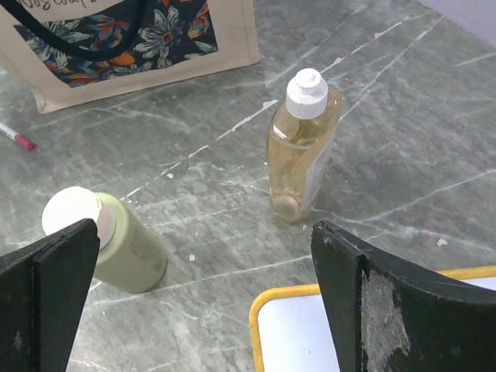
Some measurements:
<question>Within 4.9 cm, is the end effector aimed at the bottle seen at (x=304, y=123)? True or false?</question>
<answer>False.</answer>
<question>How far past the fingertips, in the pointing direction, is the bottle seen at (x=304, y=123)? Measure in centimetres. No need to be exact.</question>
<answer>Roughly 13 cm.</answer>
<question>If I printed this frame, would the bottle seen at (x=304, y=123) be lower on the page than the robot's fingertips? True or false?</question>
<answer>False.</answer>
